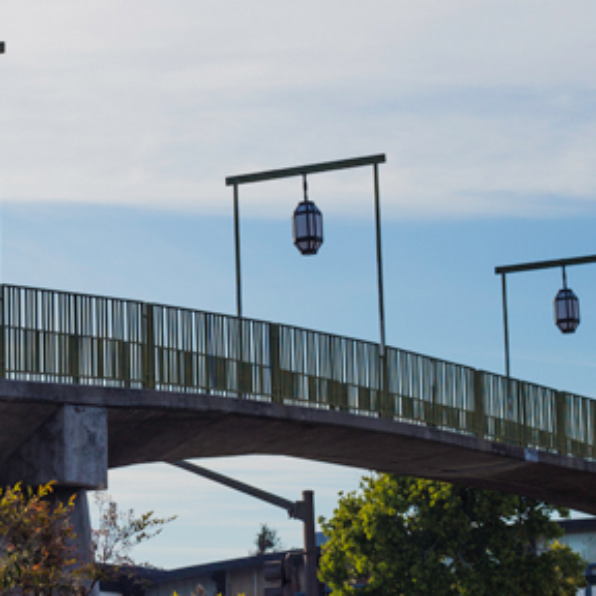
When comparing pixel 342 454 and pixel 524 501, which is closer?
pixel 342 454

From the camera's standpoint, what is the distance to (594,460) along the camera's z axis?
99.5 feet

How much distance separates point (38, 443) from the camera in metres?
20.6

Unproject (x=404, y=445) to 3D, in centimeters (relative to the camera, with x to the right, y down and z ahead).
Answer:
(161, 224, 2638)

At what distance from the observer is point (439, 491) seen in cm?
4607

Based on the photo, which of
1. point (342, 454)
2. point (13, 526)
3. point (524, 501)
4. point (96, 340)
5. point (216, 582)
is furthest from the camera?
point (216, 582)

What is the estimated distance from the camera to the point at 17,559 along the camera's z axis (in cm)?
911

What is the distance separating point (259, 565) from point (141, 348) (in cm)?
5268

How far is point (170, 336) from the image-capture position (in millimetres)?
22148

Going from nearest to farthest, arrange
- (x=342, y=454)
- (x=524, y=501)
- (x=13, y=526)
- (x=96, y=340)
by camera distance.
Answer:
(x=13, y=526) < (x=96, y=340) < (x=342, y=454) < (x=524, y=501)

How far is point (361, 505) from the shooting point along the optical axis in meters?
47.6

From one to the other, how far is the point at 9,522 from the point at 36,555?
9.1 inches

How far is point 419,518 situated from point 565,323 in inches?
564

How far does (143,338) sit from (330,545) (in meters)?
27.2

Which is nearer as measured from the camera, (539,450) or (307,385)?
(307,385)

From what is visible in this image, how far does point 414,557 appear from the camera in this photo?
4609 centimetres

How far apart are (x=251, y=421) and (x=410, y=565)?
78.5ft

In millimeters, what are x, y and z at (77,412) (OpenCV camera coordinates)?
(-2592, 1351, 20538)

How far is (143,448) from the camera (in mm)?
22888

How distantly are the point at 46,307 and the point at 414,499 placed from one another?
27202mm

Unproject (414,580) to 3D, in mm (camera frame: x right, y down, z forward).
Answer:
(3061, 7392, 45663)

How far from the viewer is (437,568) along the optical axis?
45.7 m

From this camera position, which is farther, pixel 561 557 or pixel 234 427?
pixel 561 557
